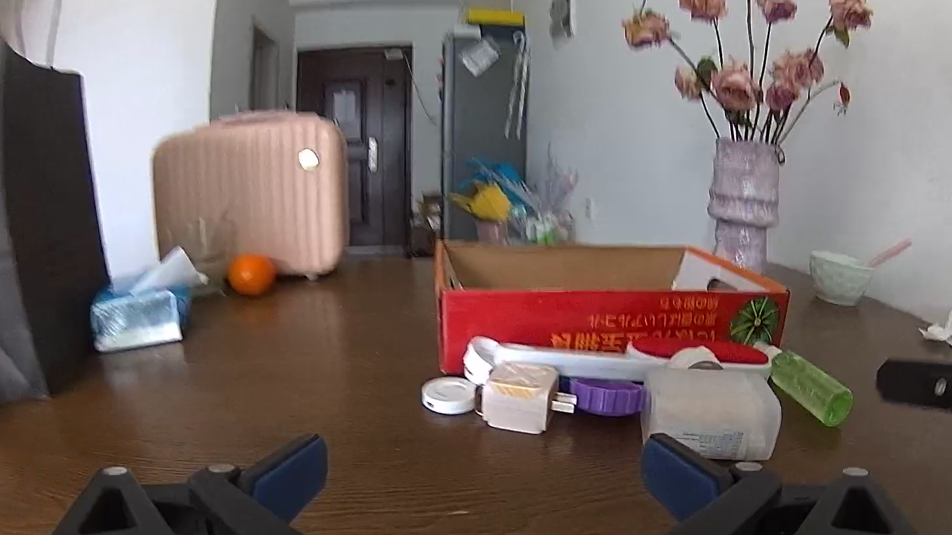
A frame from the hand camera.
Tapping the green bottle at (809, 389) on its left edge sends it which way, away from the centre or toward the centre of the image?
away from the centre
Packing a shelf left to right in the order shown in the photo, does the green bottle at (809, 389) go in before or after the cream power adapter?
after
If the tissue pack were shoved to the right across the picture, would it head toward the edge or the middle?
the middle
